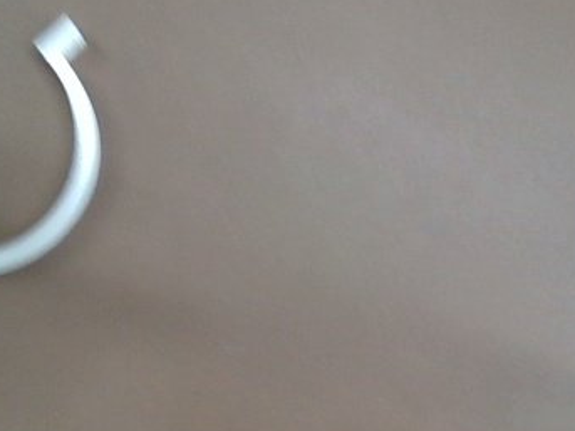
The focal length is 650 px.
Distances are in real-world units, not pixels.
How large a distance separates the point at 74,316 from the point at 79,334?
0.013 m

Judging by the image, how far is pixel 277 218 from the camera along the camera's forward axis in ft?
1.469

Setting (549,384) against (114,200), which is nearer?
(114,200)

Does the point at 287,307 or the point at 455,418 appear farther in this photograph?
the point at 455,418

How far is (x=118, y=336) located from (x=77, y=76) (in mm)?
171

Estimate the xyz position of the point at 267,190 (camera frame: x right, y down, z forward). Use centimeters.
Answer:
(-1.3, -1.7, 44.4)

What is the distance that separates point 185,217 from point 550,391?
12.60 inches

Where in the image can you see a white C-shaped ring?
(19, 254)

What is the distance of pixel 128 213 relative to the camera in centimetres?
42.9

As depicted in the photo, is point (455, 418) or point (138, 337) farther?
point (455, 418)

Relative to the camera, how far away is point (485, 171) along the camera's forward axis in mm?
471

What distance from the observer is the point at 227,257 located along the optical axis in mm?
445

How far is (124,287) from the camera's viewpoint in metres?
0.435

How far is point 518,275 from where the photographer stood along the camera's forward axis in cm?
48.8

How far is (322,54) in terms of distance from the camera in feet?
1.434

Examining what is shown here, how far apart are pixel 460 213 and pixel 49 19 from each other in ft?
0.997

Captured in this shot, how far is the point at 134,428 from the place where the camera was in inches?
17.74

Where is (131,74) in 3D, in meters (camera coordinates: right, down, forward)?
(-0.098, -0.089, 0.417)
